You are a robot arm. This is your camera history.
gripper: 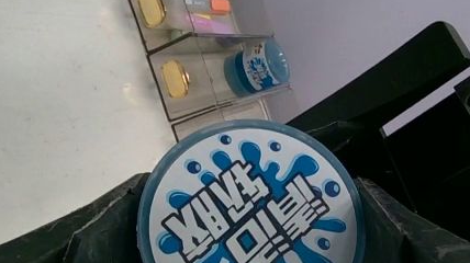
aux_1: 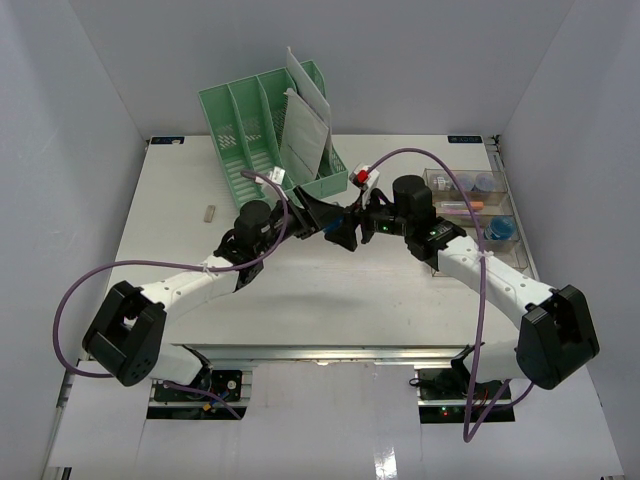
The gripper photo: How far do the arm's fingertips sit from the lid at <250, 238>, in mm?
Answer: 34
